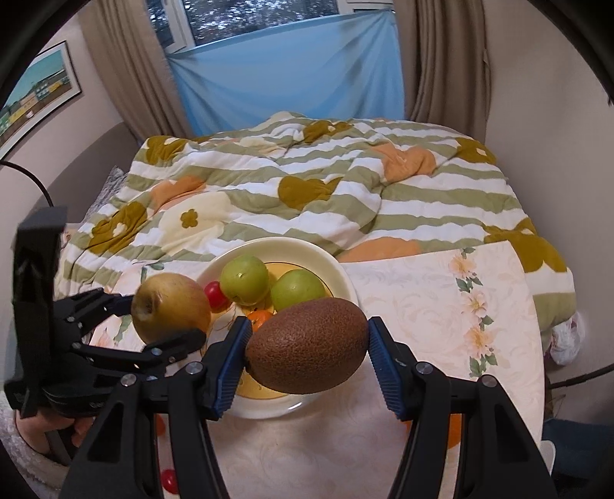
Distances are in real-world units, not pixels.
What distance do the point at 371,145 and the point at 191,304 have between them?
0.809m

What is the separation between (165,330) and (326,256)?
174mm

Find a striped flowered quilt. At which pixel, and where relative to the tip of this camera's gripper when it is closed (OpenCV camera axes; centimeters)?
(307, 184), offset (-0.3, -25.4, 50.8)

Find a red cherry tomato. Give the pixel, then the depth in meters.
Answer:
[215,295], 0.254 meters

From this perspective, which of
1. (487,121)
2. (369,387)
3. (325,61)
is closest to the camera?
(369,387)

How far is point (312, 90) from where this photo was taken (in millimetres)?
1071

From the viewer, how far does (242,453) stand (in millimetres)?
168

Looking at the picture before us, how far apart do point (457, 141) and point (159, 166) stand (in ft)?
4.214

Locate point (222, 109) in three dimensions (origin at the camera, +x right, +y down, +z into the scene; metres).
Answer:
(-0.535, -0.959, 1.186)

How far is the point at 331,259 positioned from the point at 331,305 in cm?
15.2

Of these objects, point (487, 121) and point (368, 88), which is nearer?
point (487, 121)

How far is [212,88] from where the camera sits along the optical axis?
1.063 metres

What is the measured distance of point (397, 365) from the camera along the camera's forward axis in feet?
0.252

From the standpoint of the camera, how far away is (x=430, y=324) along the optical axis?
0.218 m

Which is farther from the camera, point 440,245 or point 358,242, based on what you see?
point 358,242

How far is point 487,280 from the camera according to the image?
0.750 feet

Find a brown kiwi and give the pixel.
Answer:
[307,345]

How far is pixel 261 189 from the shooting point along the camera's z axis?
2.204 feet

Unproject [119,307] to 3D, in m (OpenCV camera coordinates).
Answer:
(-0.173, 0.041, 0.163)

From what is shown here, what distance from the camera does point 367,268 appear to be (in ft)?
0.956
